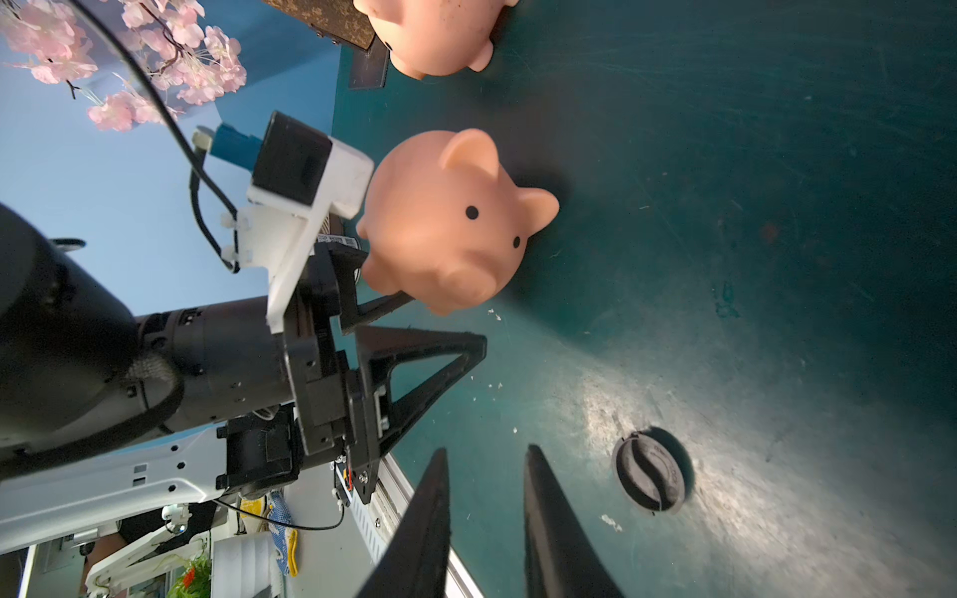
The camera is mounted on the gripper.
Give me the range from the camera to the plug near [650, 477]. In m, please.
around 0.173m

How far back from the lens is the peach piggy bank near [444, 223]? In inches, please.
around 7.0in

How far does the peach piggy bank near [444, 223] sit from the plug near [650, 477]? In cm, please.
around 16.2cm

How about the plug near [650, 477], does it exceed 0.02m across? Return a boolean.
true

